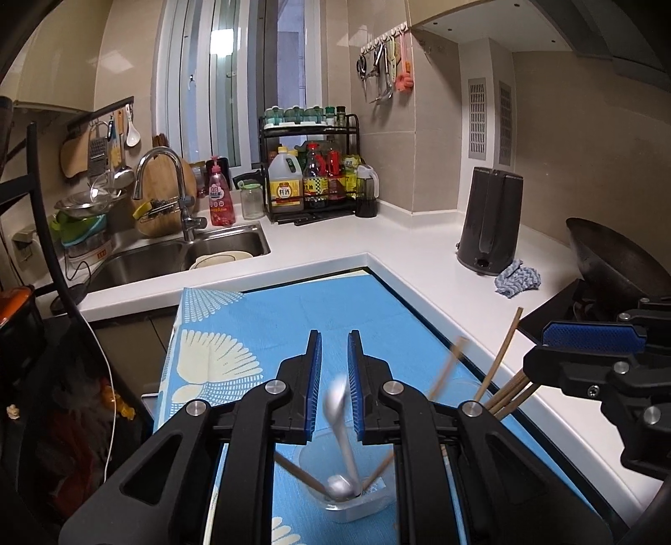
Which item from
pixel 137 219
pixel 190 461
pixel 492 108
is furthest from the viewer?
pixel 137 219

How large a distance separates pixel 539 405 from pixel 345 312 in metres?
0.40

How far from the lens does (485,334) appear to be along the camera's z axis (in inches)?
14.29

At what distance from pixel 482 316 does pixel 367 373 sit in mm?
406

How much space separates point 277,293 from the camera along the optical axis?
0.57 meters

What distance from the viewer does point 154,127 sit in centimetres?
78.3

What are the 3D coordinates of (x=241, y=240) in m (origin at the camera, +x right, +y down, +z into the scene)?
(-0.346, -0.117, 0.899)

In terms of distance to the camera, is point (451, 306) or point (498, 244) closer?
point (451, 306)

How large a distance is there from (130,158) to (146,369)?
831 millimetres

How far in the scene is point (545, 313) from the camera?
383 millimetres

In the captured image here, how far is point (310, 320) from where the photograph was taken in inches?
19.39

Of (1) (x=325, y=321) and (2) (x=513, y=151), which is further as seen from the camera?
(2) (x=513, y=151)

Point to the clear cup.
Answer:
[347, 499]

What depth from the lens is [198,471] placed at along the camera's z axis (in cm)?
4.4

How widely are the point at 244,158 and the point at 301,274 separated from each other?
0.74 m

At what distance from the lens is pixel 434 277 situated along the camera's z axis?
54.0 cm

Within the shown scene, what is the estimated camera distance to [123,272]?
2.516 ft

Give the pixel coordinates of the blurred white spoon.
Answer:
(339, 419)

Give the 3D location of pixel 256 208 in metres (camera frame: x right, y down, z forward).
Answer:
(-0.326, -0.263, 0.993)
